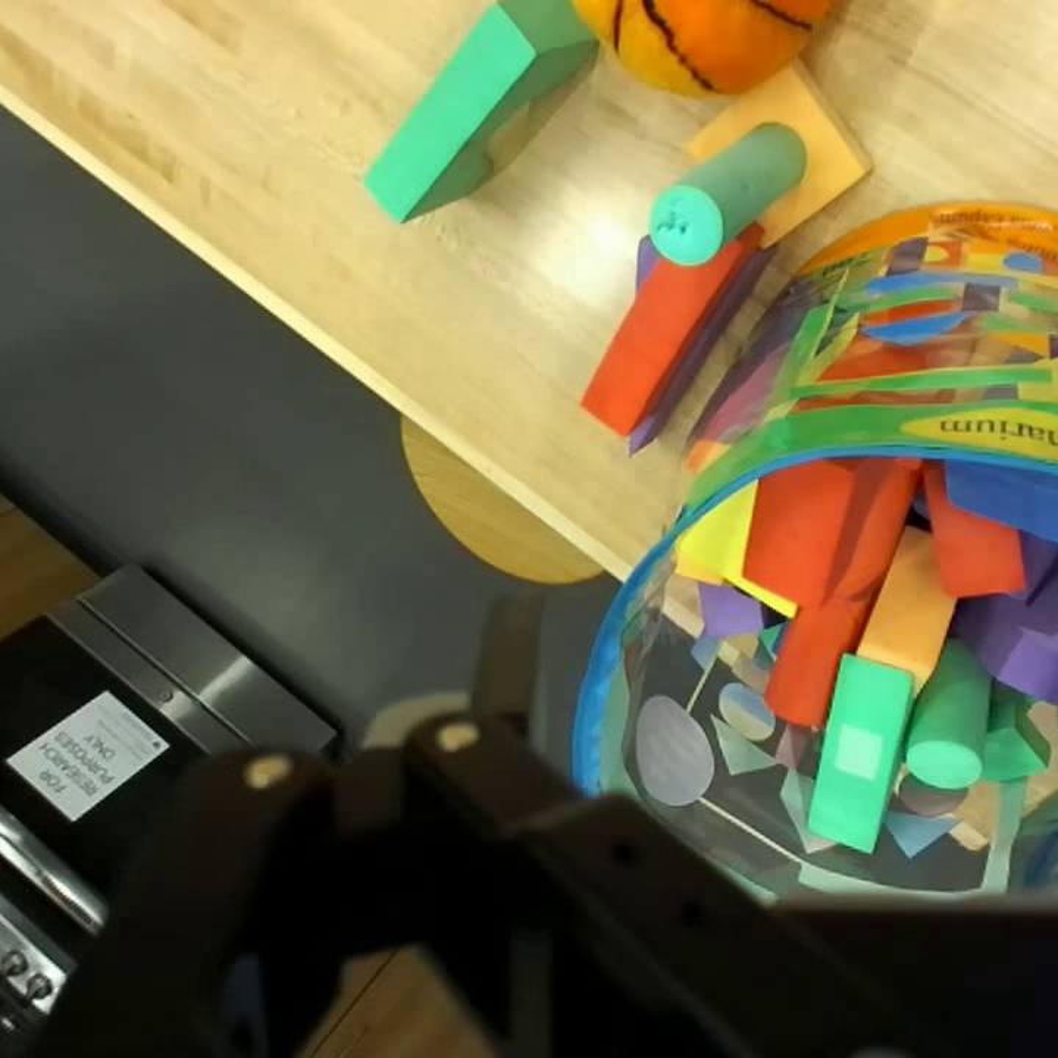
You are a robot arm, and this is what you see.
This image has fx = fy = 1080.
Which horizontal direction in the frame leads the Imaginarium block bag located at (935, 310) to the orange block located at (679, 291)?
left

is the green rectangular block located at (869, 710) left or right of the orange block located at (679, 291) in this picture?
right

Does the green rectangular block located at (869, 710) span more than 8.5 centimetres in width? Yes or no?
No

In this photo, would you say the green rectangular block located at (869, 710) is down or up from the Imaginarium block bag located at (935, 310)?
down

